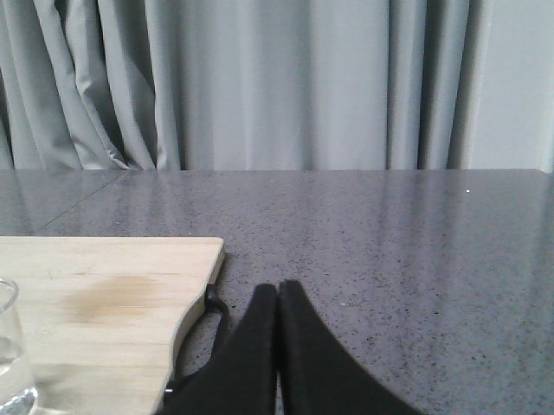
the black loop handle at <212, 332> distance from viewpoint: 11.3 in
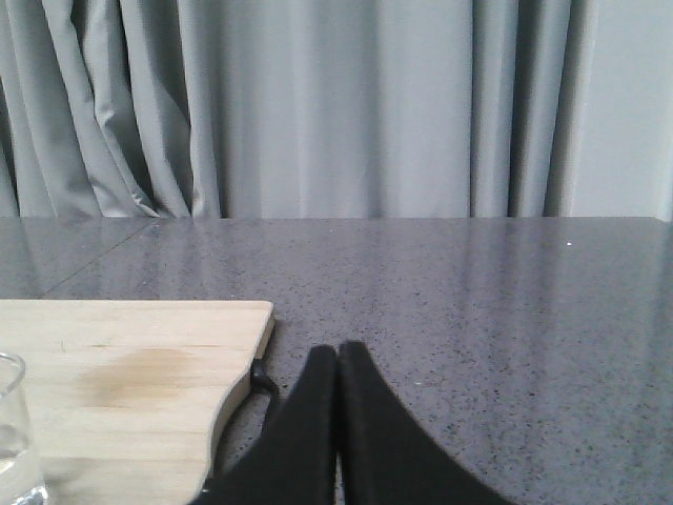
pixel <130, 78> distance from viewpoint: 25.8 in
